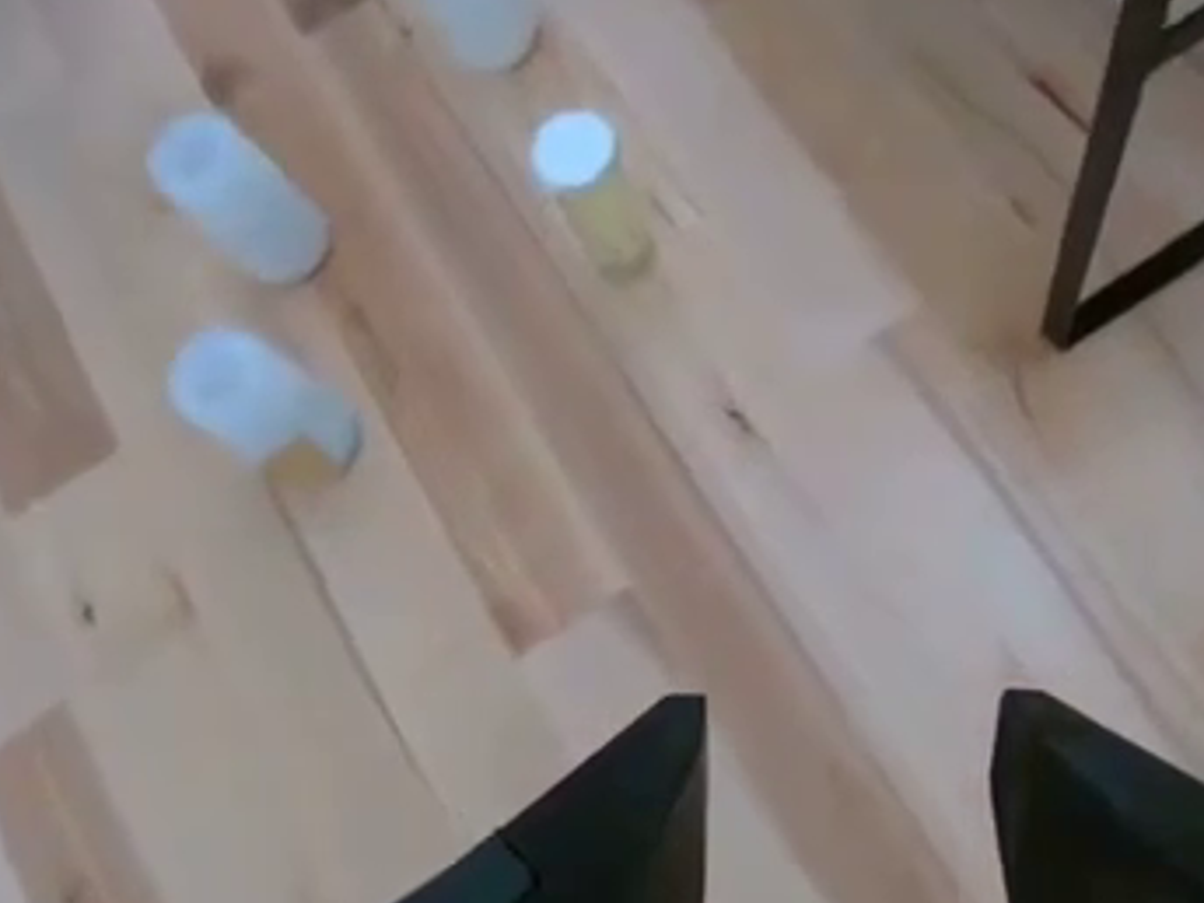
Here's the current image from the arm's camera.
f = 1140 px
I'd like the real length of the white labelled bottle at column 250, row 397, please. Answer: 6.5 centimetres
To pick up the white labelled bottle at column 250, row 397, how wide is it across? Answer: 3.3 centimetres
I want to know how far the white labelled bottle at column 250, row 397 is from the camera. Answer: 33.7 centimetres
